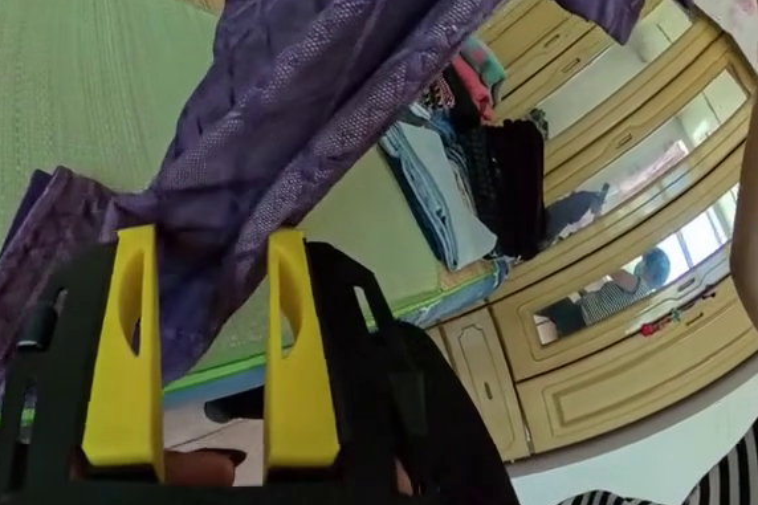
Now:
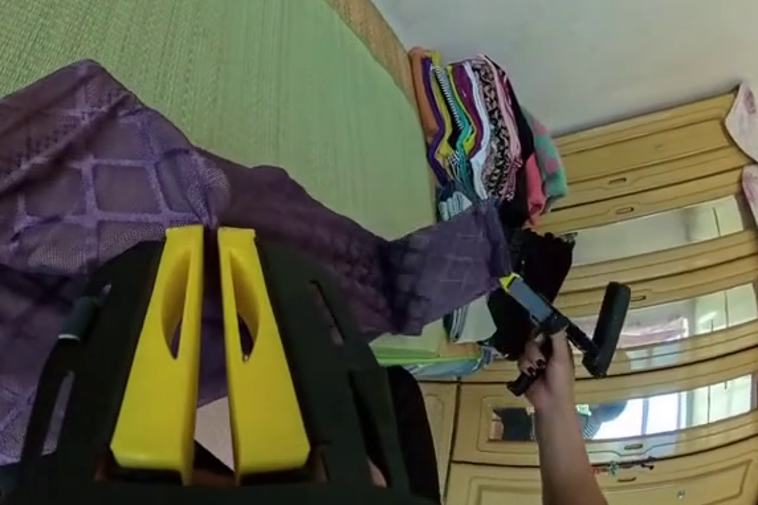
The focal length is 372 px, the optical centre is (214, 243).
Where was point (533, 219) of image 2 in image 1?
[487, 115]
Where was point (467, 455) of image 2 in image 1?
[527, 370]
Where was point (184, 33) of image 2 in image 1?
[6, 86]
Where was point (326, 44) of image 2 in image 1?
[183, 36]
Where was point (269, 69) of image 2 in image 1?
[115, 83]
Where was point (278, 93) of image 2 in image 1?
[133, 101]
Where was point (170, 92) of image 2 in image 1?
[0, 146]
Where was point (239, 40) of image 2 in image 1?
[71, 69]
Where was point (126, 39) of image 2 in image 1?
out of view
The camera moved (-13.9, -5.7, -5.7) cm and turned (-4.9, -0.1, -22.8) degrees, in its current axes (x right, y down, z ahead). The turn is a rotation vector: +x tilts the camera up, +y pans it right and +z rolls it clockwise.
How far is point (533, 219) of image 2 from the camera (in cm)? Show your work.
In image 1: (487, 115)
Lens distortion: too large to triangulate
Estimated depth ≈ 155.2 cm
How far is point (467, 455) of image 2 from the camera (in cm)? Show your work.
In image 1: (527, 370)
Lens distortion: too large to triangulate
Estimated depth ≈ 177.1 cm
